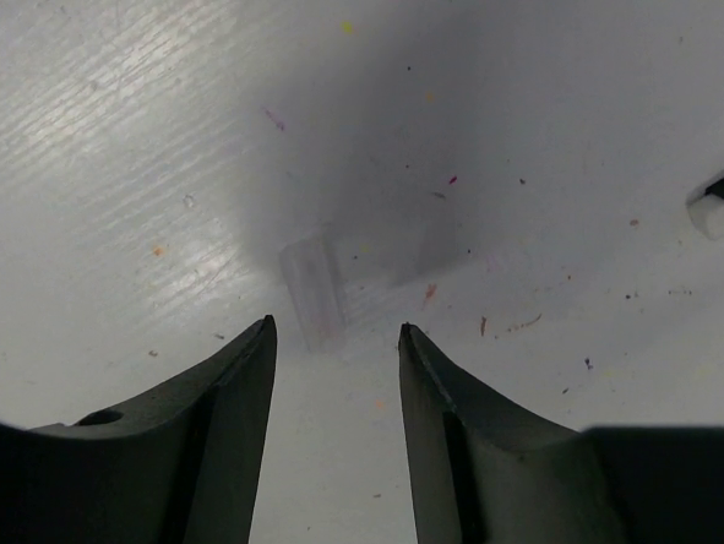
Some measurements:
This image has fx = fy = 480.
> How long would a straight line from the surface at column 32, row 278 to the surface at column 526, row 298 be? No need to be exact. Use a full sentence.
The direct distance between the surface at column 32, row 278 and the surface at column 526, row 298 works out to 170 mm.
> How long would a straight line from the surface at column 18, row 265 to the surface at column 716, row 333 be? No need to be exact. Use a full sentence.
The direct distance between the surface at column 18, row 265 and the surface at column 716, row 333 works out to 259 mm.
> How long would a straight line from the surface at column 504, row 77 to the surface at column 52, row 400 be? No need to be exact. Use a full sentence.
The direct distance between the surface at column 504, row 77 and the surface at column 52, row 400 works out to 197 mm.
> From the camera, how far is the surface at column 52, row 400? No need to be exact. Use a full sentence.
From where the picture was taken, the surface at column 52, row 400 is about 182 mm away.
> the surface at column 526, row 298 further than 280 mm from cam
no
